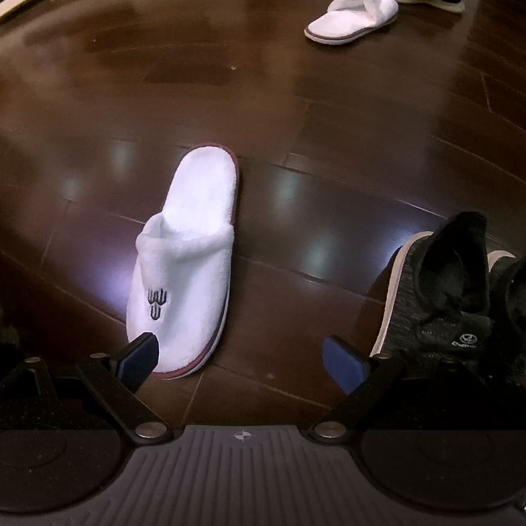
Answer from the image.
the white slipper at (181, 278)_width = 9.6 cm
